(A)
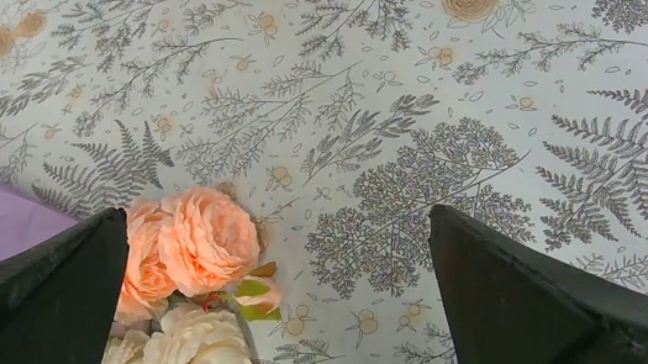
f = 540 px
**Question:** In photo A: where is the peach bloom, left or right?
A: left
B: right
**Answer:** A

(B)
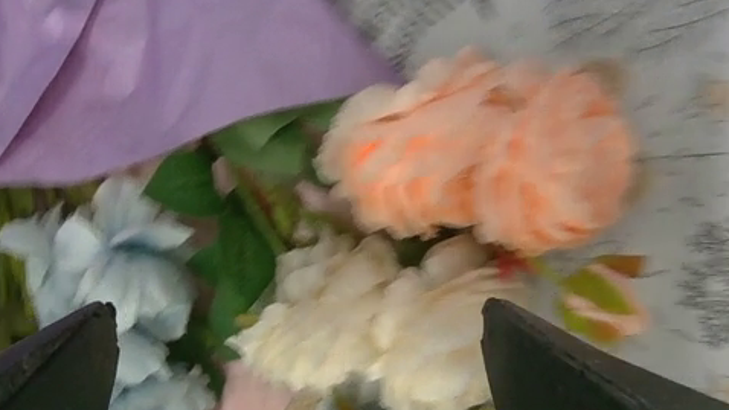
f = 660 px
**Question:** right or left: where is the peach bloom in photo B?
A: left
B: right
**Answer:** B

